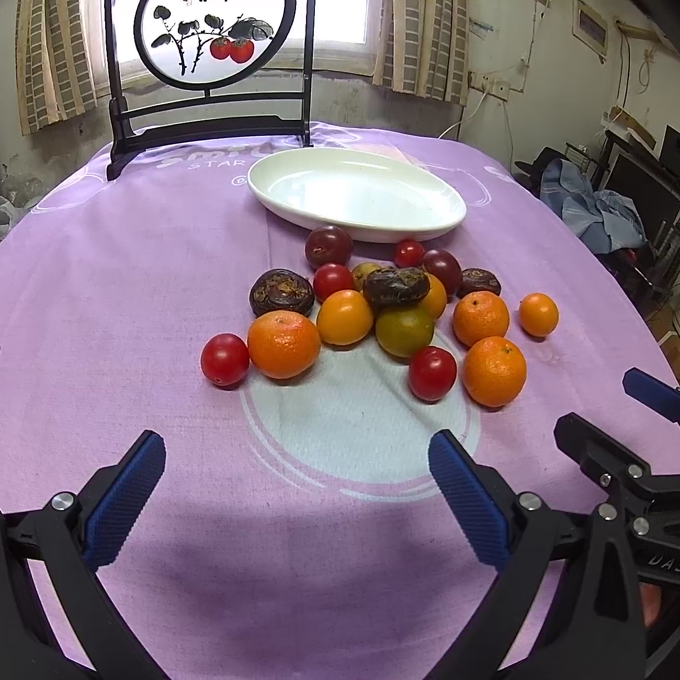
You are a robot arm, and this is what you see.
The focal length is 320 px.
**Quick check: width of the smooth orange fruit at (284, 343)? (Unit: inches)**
1.6 in

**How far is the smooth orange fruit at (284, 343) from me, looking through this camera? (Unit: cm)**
17.9 cm

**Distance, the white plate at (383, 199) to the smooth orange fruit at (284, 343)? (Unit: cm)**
27.7 cm

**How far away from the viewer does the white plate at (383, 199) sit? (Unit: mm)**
358 mm

